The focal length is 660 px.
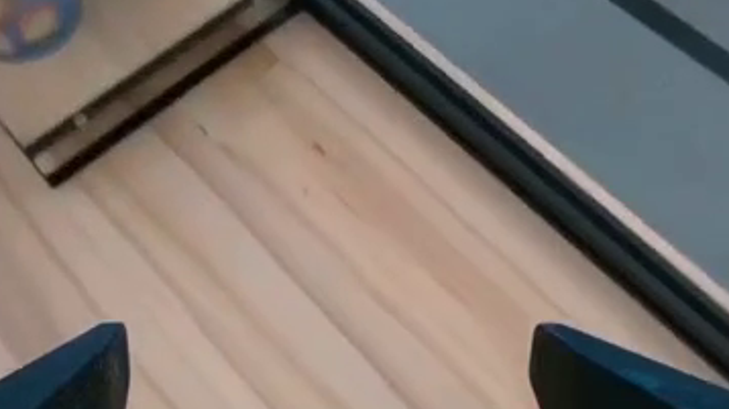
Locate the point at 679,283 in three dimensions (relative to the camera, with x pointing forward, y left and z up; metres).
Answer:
(0.385, -0.169, -0.044)

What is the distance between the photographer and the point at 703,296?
382 millimetres

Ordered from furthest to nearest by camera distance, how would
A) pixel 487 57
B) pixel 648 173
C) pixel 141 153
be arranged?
pixel 487 57, pixel 648 173, pixel 141 153

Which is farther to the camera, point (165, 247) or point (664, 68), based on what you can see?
point (664, 68)

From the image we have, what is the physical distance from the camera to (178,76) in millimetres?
397

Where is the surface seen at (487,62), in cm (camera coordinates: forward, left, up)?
(149.2, -25.7, 30.5)

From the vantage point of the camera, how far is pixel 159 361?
342mm

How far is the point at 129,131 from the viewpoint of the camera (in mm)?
397

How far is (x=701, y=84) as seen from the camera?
4.950 ft

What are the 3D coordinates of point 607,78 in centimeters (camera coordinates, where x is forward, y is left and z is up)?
(149.6, -50.6, 26.5)

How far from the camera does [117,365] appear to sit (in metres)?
0.093

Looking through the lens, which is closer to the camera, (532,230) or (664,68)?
(532,230)

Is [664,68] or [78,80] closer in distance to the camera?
[78,80]

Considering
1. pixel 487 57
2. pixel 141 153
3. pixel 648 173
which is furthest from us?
pixel 487 57

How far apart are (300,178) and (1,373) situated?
200 mm

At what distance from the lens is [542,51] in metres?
1.513

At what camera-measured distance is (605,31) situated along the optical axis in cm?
155.0

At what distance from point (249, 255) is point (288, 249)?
0.022 metres

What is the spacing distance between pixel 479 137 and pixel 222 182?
0.155 m

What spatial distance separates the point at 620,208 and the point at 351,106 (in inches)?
6.64

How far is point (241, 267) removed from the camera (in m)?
0.369

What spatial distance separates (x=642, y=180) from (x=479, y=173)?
109.8 cm

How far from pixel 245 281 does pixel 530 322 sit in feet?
0.517
